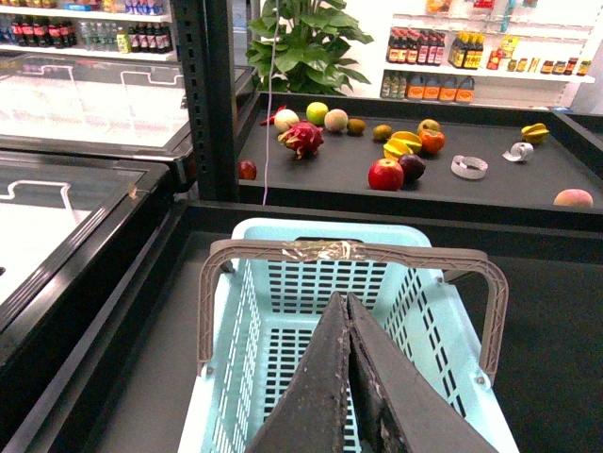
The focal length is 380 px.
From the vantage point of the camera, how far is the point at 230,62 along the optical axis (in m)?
0.729

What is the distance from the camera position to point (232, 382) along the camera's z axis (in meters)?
0.435

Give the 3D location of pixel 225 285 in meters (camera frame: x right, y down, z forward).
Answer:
(-0.091, 0.065, 0.450)

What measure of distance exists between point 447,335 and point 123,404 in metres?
0.449

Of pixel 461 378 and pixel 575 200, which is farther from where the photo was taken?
pixel 575 200

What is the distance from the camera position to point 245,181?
94.9 centimetres

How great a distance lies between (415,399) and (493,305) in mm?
335

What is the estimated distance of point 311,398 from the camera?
0.065m

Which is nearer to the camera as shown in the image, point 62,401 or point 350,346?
point 350,346

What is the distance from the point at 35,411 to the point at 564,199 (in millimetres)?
1217

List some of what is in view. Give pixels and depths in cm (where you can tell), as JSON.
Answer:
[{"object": "basket", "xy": [283, 237]}, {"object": "black rack post", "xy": [211, 93], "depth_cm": 74.9}]

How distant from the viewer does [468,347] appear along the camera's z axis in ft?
1.307

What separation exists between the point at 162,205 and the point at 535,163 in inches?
48.00

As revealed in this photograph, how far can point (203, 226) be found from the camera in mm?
876

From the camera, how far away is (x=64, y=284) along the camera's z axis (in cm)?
51.1

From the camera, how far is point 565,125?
142.0cm

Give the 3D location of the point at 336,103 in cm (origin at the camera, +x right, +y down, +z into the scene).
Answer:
(14.3, -51.7, 151.8)
